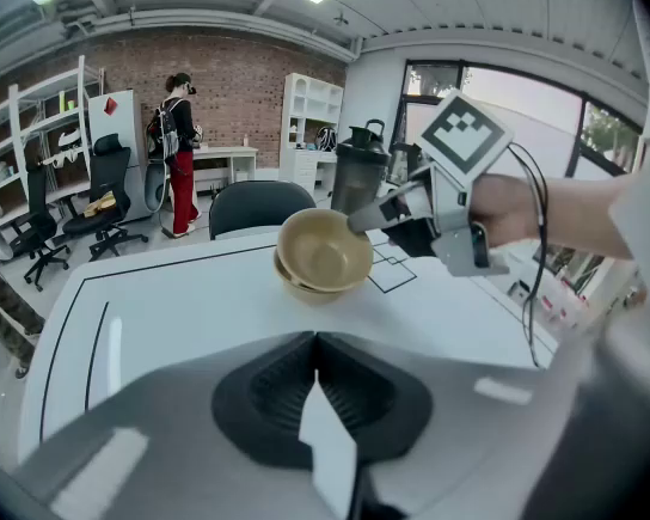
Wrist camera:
What distance separates the surface at (228,225) from the camera, in centimetres? around 60.8 cm
What distance separates the surface at (286,203) from the camera, in centimetres? around 69.1 cm
What distance separates the surface at (445,342) from the camera, in centimetres? around 22.0 cm
What distance separates the surface at (161,335) from the camera, in centimetres? around 15.9 cm
What distance separates the surface at (198,355) from the camera, in centimetres? around 15.8 cm
What distance separates the surface at (461,201) from the camera, in centimetres? around 12.5 cm
Judging from the image, how far is the surface at (198,355) from the surface at (461,201), in centimetres? around 29.0 cm
